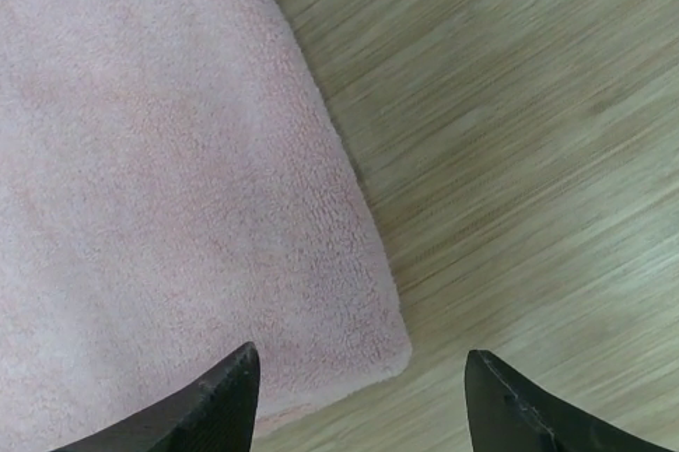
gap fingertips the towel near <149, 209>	0.090 metres
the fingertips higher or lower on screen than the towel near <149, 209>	lower
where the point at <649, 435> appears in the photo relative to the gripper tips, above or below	below
